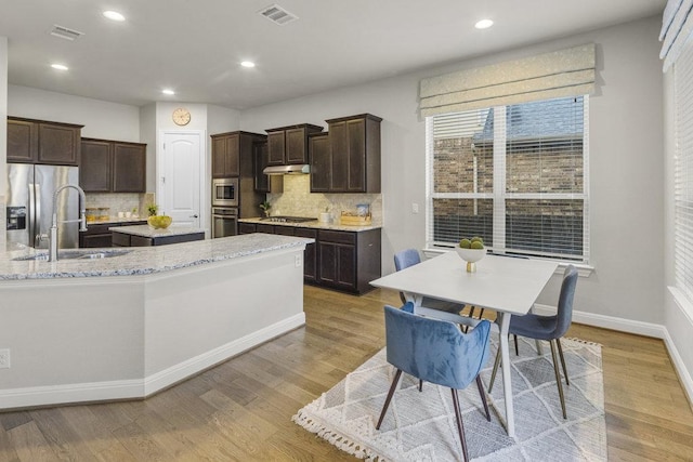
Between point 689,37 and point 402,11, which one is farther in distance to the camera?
point 402,11

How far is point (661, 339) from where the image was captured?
3.36 m

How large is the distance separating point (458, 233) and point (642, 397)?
2495mm

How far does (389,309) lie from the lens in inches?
73.8

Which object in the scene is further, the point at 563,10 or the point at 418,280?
the point at 563,10

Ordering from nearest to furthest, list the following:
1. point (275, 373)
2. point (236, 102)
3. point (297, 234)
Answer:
1. point (275, 373)
2. point (297, 234)
3. point (236, 102)

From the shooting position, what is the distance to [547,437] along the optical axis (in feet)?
6.45

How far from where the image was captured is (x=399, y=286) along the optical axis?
88.3 inches

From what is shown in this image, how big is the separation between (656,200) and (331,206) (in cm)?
384

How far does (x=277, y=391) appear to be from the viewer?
247 centimetres

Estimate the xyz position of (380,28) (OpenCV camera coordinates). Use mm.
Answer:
(328, -1947, 3547)

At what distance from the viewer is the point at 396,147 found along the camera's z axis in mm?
4957

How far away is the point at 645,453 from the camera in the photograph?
1867 millimetres

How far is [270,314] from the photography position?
10.9ft

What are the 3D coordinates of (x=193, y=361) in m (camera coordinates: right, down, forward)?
(-1.11, 0.95, 2.67)

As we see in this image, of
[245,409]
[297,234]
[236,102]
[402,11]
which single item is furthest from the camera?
[236,102]

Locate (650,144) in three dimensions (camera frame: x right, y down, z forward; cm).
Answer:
(276, -79, 335)

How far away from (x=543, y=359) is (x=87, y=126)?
7.07 m

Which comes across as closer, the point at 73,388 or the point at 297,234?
the point at 73,388

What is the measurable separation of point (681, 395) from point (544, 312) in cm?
156

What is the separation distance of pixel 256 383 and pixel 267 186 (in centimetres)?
420

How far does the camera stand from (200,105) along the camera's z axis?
6348 mm

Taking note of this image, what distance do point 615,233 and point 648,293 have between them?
616mm
